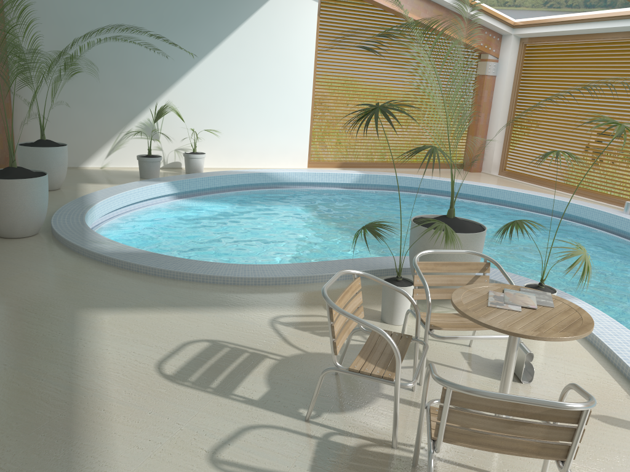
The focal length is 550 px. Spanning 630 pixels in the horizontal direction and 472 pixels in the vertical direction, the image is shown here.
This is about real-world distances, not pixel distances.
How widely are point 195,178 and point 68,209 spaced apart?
9.29 feet

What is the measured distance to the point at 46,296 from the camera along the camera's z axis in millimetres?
4303

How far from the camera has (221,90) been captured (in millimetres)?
10360

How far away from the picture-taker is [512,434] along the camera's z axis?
6.93 feet

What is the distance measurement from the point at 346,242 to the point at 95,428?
4.86m

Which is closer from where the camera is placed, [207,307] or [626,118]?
[207,307]

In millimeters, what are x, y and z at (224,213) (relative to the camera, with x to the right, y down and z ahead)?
(-1391, -344, 8362)

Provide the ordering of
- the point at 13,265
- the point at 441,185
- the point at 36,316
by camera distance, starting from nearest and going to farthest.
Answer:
1. the point at 36,316
2. the point at 13,265
3. the point at 441,185

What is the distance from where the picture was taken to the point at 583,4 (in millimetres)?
15655

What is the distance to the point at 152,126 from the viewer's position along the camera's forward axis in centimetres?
1006

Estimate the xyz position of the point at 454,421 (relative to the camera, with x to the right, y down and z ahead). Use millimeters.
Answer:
(548, 732, 2147)

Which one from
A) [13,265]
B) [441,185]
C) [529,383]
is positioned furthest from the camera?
[441,185]

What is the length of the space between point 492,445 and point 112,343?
2.54 m

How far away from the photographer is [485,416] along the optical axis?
2101 millimetres

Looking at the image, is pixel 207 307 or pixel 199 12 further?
pixel 199 12

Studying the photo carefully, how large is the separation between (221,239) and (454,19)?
7.63 metres

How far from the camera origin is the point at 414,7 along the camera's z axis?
11.1m

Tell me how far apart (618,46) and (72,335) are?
34.1 ft

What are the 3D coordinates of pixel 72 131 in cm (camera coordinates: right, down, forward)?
(-425, -183, 957)

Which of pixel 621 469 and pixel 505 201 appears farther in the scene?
pixel 505 201

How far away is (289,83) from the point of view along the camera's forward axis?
35.5 ft

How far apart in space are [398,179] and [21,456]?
9270mm

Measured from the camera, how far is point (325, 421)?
9.73 feet
